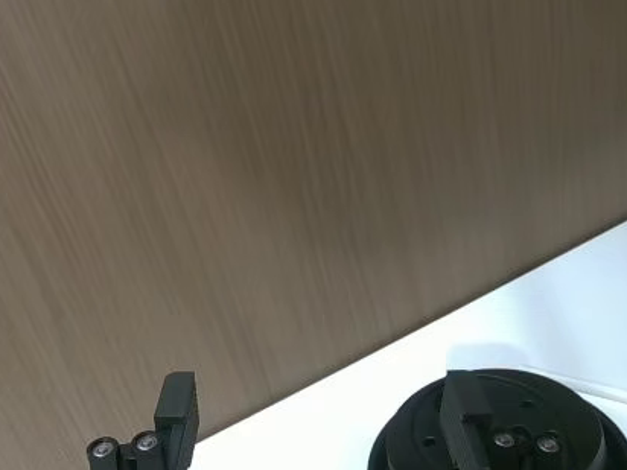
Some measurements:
Guess how far the point at [139, 265] is from the lens. Answer: Close to 0.361m.
Along the viewing direction, how far away is the point at [492, 88]? Answer: It's roughly 0.446m from the lens.
how far away is the point at [373, 40] from the camera in this shot Answer: Around 0.393m.
The point at [259, 266] and the point at [516, 187]: which one is nearer to the camera? Answer: The point at [259, 266].
